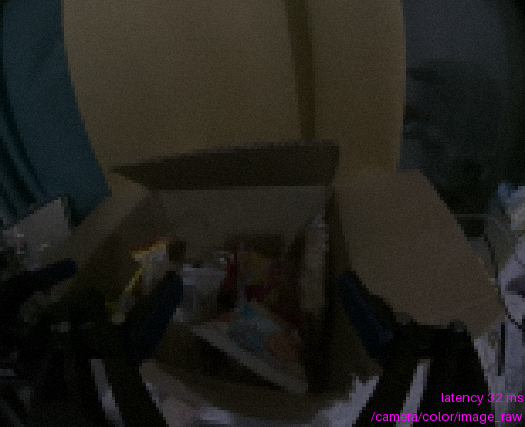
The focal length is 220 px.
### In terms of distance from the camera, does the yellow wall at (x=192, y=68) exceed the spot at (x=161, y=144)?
no

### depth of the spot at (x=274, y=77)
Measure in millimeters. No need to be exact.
approximately 235 mm

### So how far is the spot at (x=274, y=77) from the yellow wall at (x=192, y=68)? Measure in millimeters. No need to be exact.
approximately 103 mm

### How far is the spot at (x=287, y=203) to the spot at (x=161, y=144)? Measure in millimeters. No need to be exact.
approximately 188 mm

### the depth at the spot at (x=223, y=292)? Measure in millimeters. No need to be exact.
approximately 229 mm

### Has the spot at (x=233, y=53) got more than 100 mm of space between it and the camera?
yes

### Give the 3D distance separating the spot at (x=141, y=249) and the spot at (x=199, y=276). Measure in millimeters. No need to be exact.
approximately 111 mm

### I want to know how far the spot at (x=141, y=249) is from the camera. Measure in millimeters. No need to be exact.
approximately 267 mm

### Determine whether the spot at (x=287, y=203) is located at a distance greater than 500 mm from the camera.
no

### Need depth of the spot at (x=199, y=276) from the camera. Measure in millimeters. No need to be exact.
approximately 220 mm

